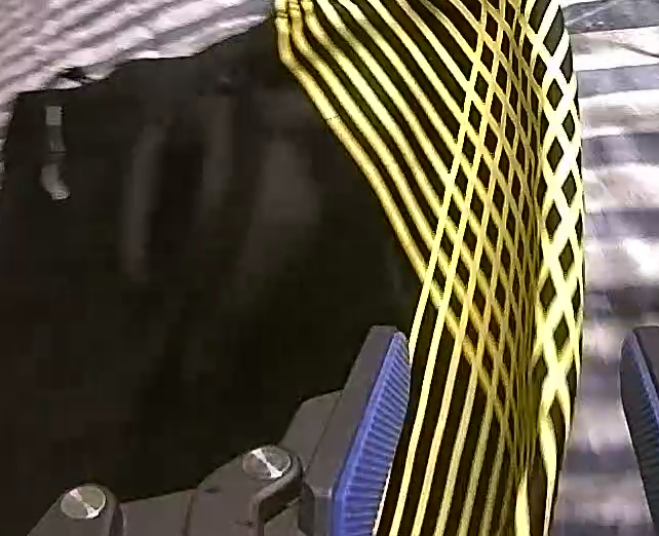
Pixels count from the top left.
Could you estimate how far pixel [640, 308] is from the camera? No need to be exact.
6 inches
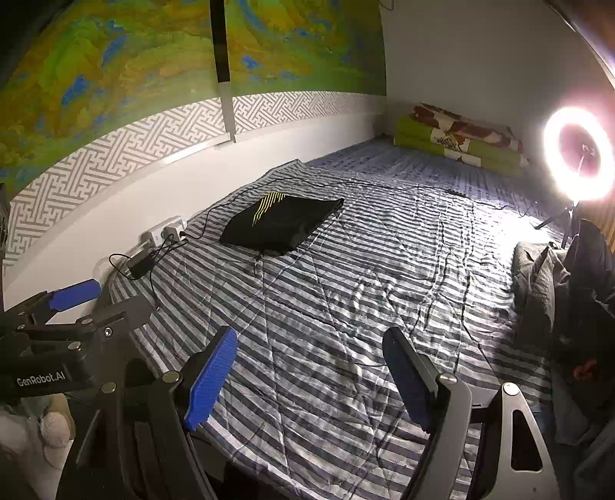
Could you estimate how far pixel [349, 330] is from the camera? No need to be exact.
14 inches
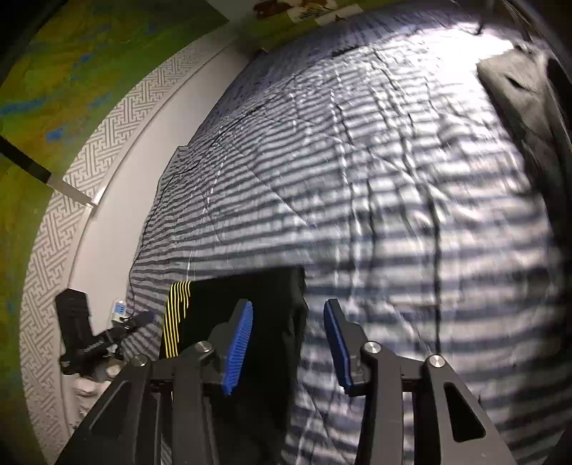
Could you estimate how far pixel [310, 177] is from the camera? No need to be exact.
10 inches
